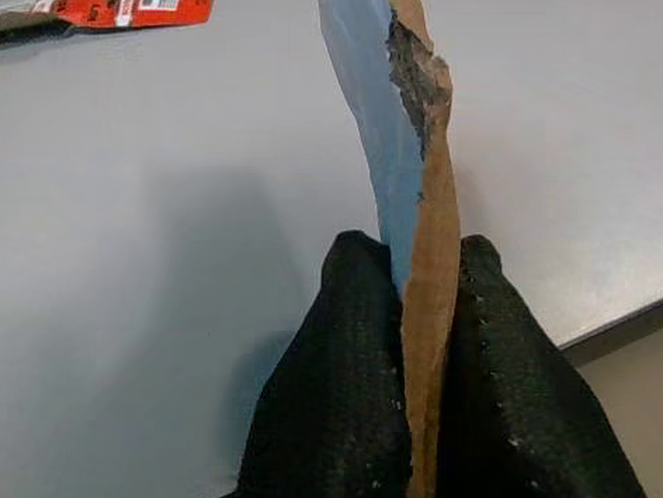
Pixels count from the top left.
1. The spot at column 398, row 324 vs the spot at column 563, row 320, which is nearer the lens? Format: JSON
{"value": "spot at column 398, row 324"}
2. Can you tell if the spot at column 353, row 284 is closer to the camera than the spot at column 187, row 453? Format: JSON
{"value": true}
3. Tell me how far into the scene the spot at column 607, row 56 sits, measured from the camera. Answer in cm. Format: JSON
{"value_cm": 19.5}
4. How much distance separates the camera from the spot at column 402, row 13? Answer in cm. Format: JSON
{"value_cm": 8.0}
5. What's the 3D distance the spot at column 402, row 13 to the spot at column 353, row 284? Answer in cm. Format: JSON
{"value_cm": 4.0}
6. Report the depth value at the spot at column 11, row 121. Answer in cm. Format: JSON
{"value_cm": 23.3}
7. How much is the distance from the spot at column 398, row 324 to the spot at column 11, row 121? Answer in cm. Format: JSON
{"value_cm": 22.3}
